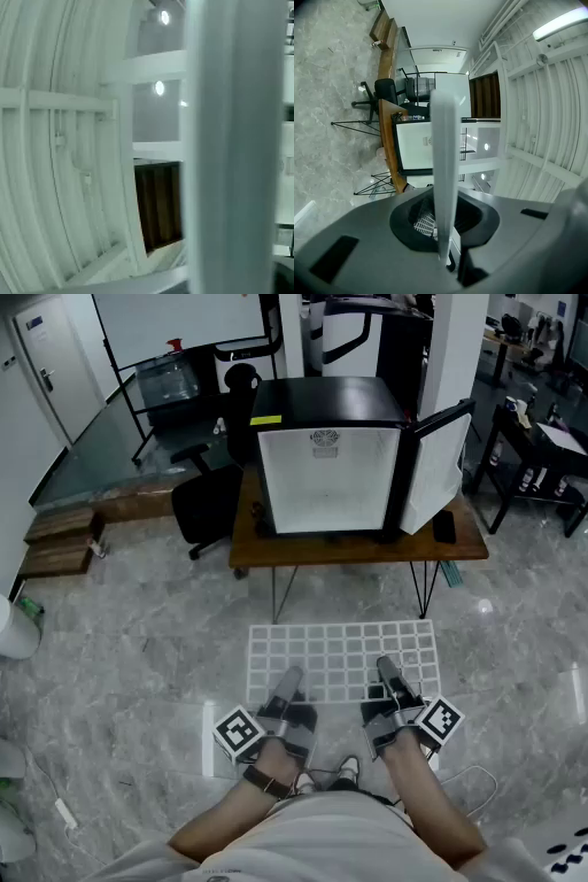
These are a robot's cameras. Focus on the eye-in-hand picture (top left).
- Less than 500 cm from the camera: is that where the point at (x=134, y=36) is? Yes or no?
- yes
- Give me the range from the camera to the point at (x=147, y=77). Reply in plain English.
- It's 204 cm away.
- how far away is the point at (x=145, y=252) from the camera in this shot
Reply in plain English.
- Depth: 247 cm.
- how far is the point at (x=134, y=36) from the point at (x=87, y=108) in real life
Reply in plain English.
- The distance is about 103 cm.
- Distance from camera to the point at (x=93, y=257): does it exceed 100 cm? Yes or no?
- yes
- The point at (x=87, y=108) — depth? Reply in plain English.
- Somewhere near 205 cm.
